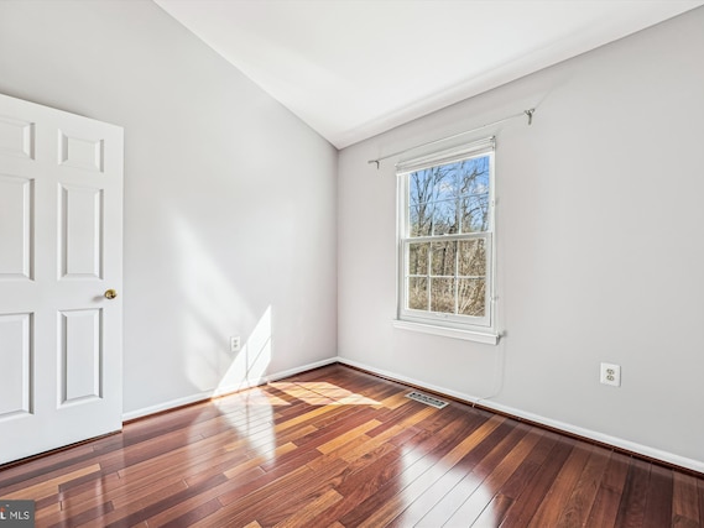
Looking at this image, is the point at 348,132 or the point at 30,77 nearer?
the point at 30,77

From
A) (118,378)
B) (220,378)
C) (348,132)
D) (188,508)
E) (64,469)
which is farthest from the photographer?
(348,132)

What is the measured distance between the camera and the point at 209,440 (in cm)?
210

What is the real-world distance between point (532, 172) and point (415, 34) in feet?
3.96

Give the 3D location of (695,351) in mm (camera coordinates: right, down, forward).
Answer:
(1799, 459, 1831)

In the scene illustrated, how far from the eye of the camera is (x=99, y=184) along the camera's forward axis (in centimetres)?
211

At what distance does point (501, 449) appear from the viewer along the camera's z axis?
2.03m

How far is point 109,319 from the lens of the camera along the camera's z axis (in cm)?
215

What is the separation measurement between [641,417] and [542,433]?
21.0 inches

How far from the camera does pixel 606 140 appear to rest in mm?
2083

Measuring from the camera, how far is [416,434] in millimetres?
2199

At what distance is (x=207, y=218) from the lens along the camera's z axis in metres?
2.71

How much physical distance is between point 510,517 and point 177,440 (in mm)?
1863

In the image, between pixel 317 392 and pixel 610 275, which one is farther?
pixel 317 392

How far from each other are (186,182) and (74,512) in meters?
2.05

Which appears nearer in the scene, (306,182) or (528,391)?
(528,391)

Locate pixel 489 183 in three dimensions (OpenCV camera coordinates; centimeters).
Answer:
(103, -61, 261)

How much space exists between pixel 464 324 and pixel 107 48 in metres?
3.20

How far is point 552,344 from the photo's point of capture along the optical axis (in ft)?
7.50

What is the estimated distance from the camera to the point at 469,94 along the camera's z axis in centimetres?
264

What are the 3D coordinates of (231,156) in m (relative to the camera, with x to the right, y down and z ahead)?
(-1.02, -0.91, 2.87)

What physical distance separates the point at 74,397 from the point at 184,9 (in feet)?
8.86

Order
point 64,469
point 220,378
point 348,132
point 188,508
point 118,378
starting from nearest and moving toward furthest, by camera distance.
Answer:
1. point 188,508
2. point 64,469
3. point 118,378
4. point 220,378
5. point 348,132
